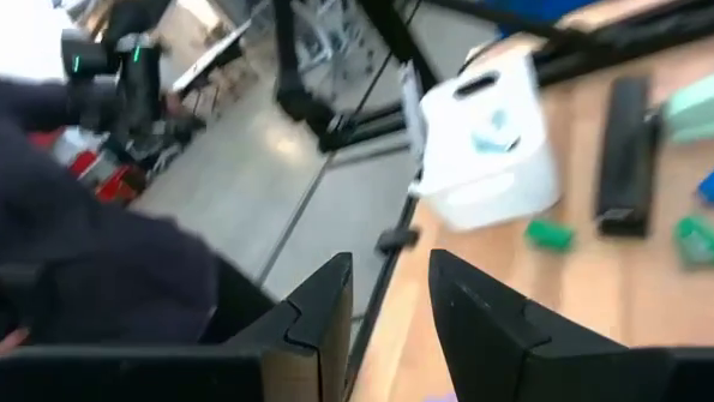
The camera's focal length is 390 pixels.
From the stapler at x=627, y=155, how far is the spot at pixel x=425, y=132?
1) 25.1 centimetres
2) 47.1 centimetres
1)
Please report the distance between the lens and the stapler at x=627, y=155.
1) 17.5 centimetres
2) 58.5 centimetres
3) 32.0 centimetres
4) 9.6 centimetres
3)
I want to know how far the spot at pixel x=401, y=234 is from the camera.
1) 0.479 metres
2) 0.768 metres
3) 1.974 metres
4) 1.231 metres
1)
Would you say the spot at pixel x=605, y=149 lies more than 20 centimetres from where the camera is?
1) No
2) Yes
2)
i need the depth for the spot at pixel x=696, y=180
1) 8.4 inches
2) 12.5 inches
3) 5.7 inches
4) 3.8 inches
2)
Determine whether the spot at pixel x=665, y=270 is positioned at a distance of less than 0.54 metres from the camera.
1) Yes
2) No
1)
